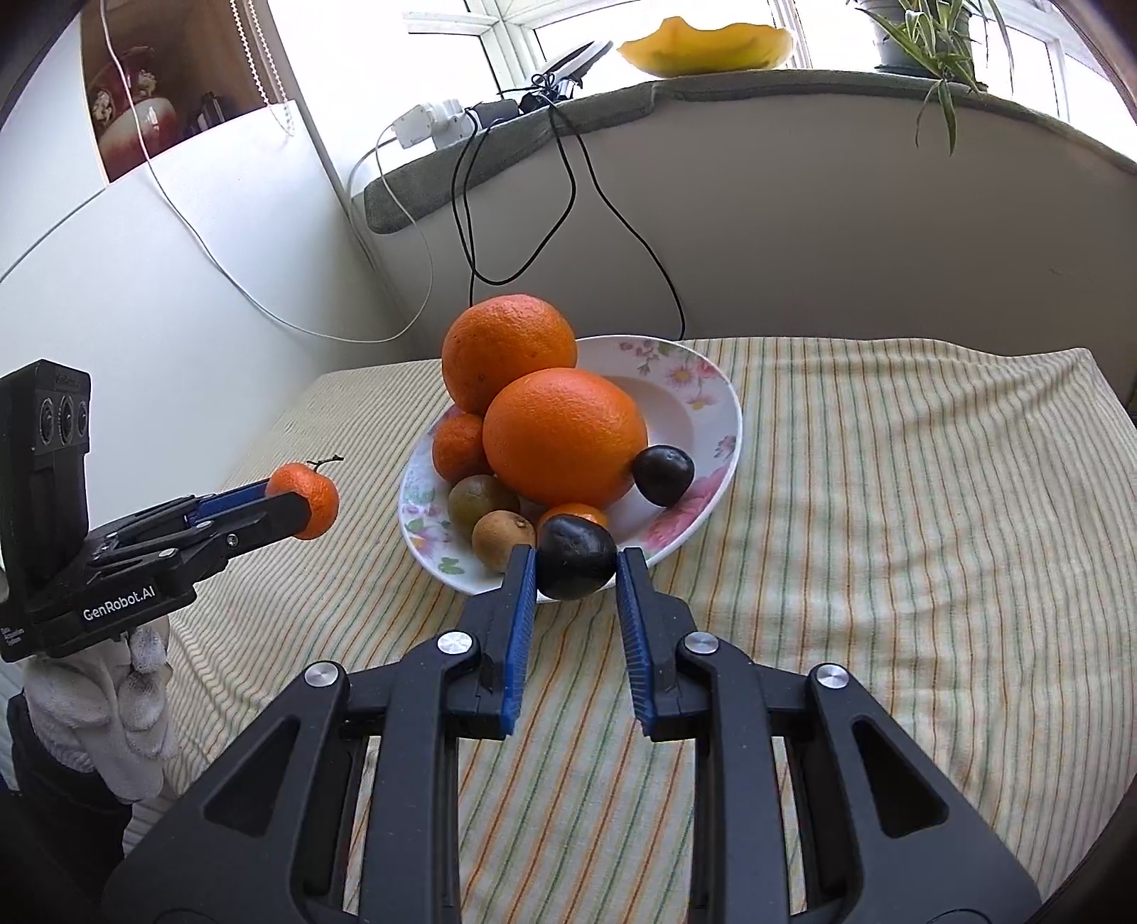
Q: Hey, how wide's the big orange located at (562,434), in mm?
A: Something like 68 millimeters.
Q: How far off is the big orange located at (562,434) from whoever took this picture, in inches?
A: Looks like 6.8 inches.
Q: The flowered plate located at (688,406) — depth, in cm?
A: About 21.8 centimeters from the camera.
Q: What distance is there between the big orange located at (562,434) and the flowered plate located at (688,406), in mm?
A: ~80 millimeters
